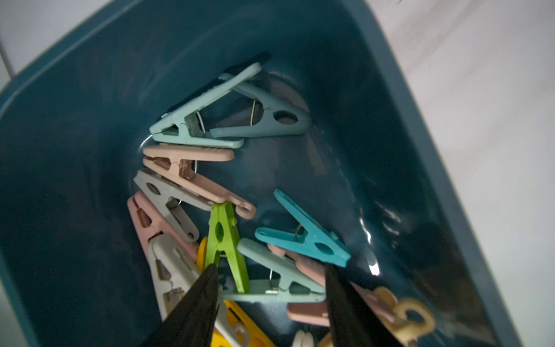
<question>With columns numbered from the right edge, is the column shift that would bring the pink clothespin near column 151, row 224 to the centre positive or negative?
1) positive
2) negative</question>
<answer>2</answer>
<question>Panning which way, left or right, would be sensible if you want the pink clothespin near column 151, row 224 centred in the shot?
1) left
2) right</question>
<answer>1</answer>
